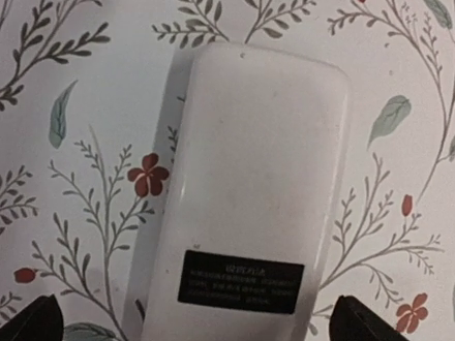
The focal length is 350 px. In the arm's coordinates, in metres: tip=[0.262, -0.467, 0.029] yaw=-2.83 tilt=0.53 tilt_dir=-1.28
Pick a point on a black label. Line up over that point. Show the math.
Black label: at (220, 281)
Where the gripper would land: (196, 313)
Gap right in the picture ≈ 0.007 m
Gap up in the picture ≈ 0.010 m
Picture right, in the arm's axes = (cos(yaw), sin(yaw)) = (cos(-2.83), sin(-2.83)) = (-0.952, -0.307)
Picture up, in the arm's axes = (-sin(yaw), cos(yaw)) = (0.307, -0.952)
Move = gap right × picture right + gap up × picture up = 0.007 × (-0.952, -0.307) + 0.010 × (0.307, -0.952) = (-0.004, -0.012) m
Target = tip + move = (0.262, -0.467) + (-0.004, -0.012) = (0.258, -0.479) m
Length of the move = √((-0.004)² + (-0.012)²) = 0.013 m
Already lined up (within 0.02 m)? 0.013 < 0.02, so yes
